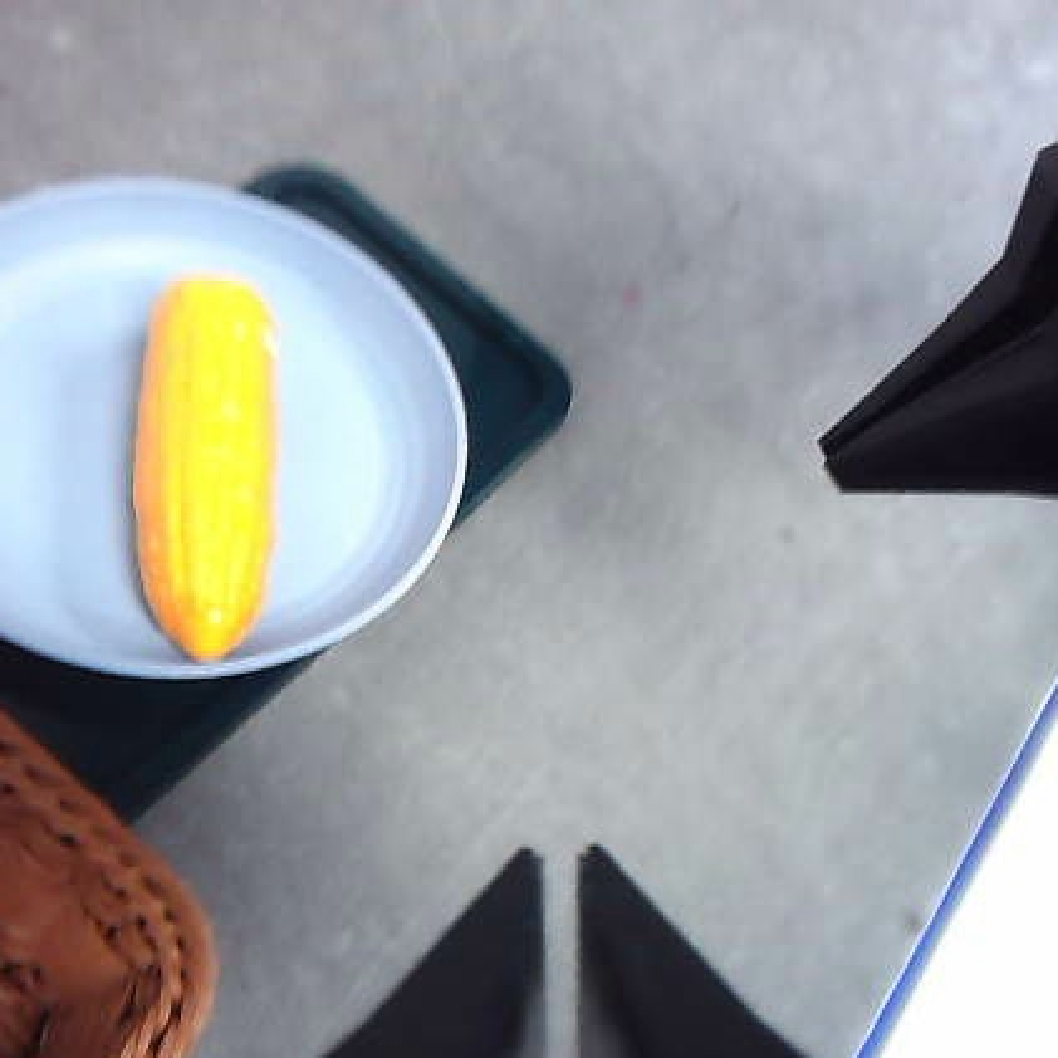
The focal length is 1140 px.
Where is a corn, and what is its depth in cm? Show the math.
Position in the image: (209, 408)
Endpoints: (133, 466), (274, 470)
Apparent size = sqrt((274 - 133)^2 + (470 - 466)^2) = 141 px
Physical size: about 4.7 cm
Distance = focal length * physical size / apparent size = 1140 * 4.7 / 141 = 38.0 cm
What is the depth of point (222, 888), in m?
0.362
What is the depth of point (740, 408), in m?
0.517
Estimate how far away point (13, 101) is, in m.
0.479
